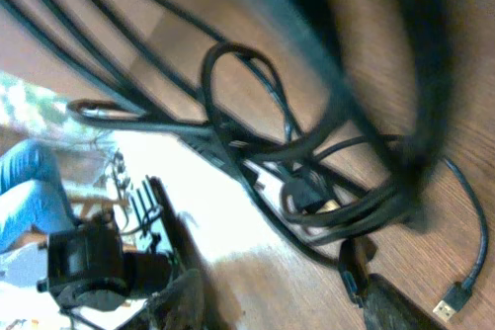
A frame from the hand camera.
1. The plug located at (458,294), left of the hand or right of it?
right
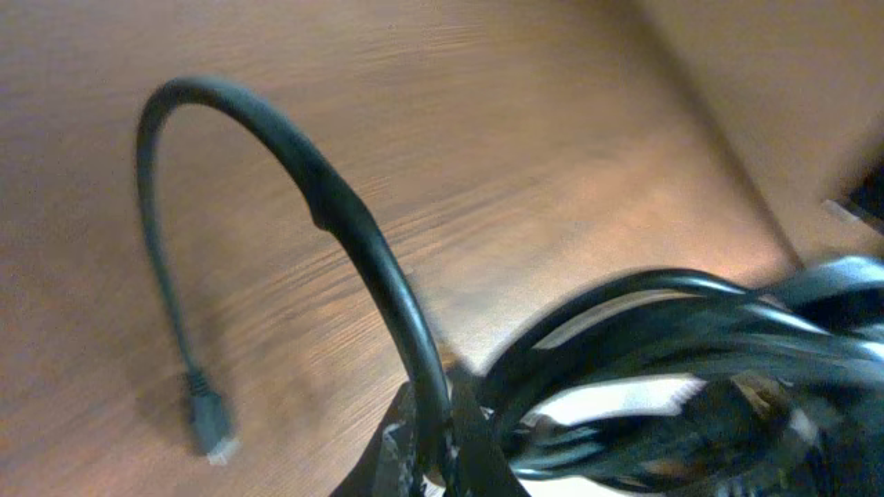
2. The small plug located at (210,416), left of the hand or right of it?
left
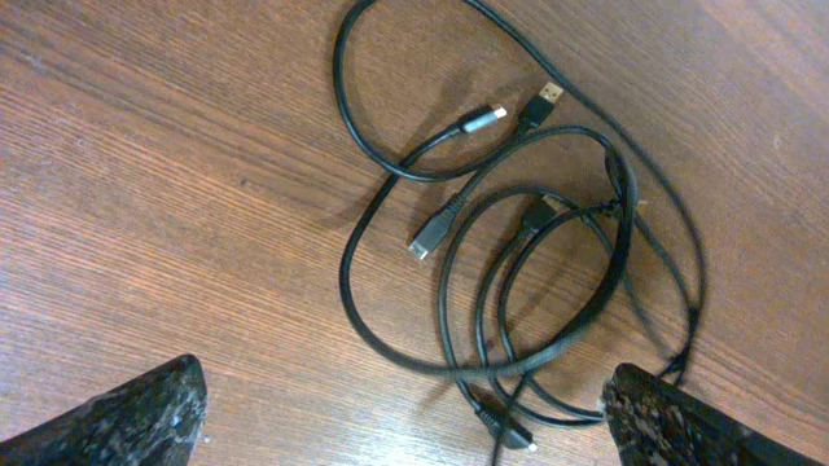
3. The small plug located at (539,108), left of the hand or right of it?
right
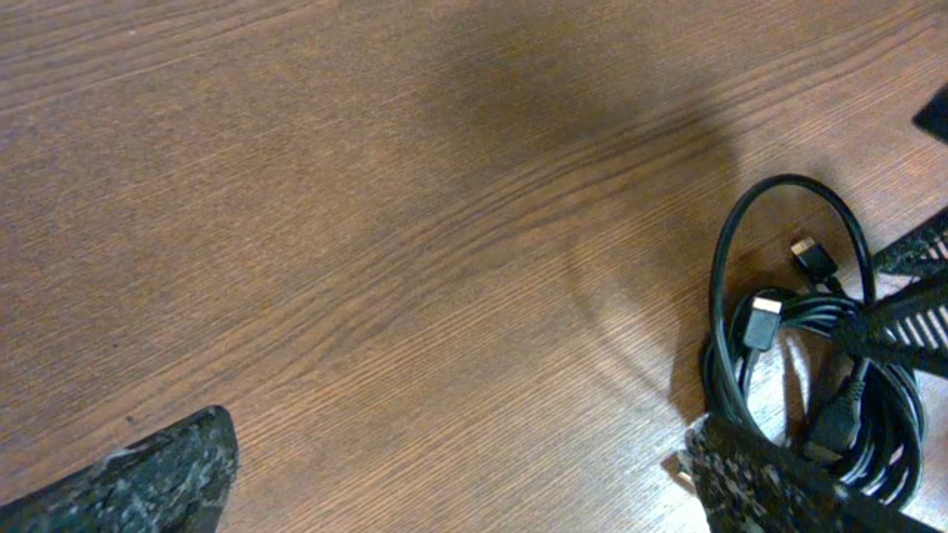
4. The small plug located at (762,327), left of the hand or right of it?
right
